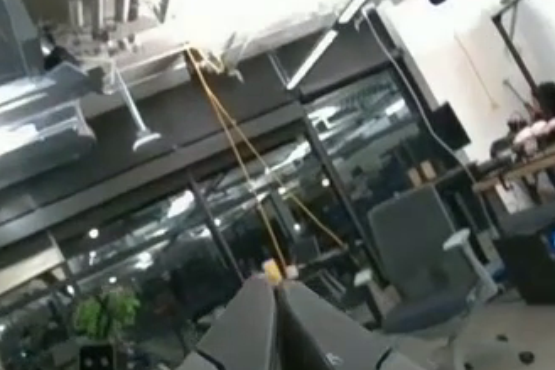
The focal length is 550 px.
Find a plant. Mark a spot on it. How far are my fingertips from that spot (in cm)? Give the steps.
Where the fingertips would meet: pixel (287, 300), depth ≈ 10.9 cm
Plant: pixel (105, 315), depth ≈ 204.1 cm
Forward = object depth − fingertip depth = 204.1 − 10.9 = 193.2 cm
Right of the fingertips ≈ -49.1 cm
Down from the fingertips ≈ 38.5 cm
Total distance = √(forward² + right² + down²) = √(193.2² + (-49.1)² + 38.5²) = 203.0 cm
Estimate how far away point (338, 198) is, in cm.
480.1
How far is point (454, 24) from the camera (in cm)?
431.0
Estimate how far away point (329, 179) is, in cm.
482.6
